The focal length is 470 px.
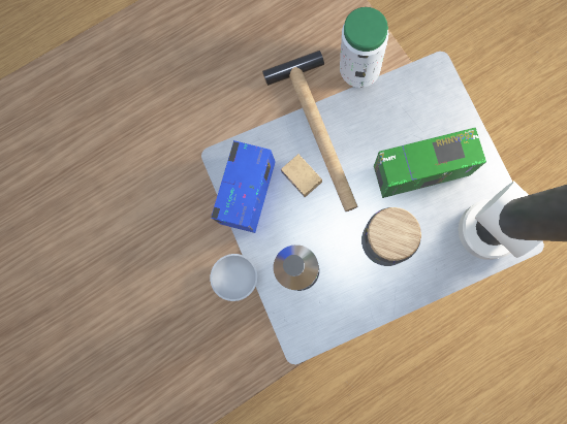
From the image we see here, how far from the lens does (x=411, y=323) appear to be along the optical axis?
4.816 feet

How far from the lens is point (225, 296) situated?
31.61 inches

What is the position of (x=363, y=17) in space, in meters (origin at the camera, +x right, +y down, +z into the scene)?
(0.124, -0.303, 0.736)

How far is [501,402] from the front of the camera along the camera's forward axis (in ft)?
4.592

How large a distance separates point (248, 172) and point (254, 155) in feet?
0.101

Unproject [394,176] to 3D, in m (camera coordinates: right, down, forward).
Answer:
(0.176, -0.056, 0.741)

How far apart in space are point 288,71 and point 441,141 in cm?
30.2

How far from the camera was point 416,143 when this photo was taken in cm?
74.7

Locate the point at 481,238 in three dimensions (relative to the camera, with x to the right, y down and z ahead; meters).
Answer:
(0.330, 0.044, 0.758)

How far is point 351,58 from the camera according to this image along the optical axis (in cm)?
76.9

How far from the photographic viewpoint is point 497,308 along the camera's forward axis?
145.0 cm

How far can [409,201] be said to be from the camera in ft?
2.694

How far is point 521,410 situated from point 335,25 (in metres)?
1.266

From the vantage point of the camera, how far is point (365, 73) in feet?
2.647

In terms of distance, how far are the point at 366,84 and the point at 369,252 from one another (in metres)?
0.311

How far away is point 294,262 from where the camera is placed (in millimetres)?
665
